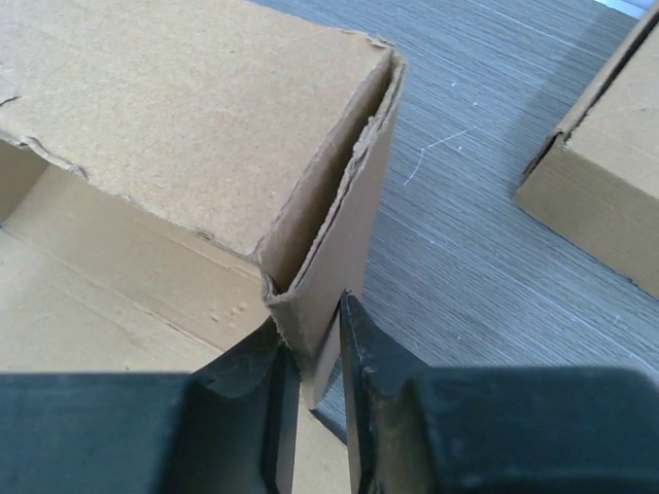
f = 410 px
Operator: I want to know how far pixel 605,284 is from the camera.
Robot: 23.3 centimeters
Operator: From the camera's point of view, which is nearer: pixel 136,355 or pixel 281,273?
Robot: pixel 281,273
Operator: Verify: pixel 209,43 has smaller depth from the camera than pixel 133,238. Reply YES or NO.
Robot: YES
Operator: Can you tell how far pixel 562,78 is from the camera?
Robot: 26.7 centimeters
Operator: Tell me if pixel 388,208 is nearer to the camera than 15 centimeters. Reply YES or NO.
Robot: NO
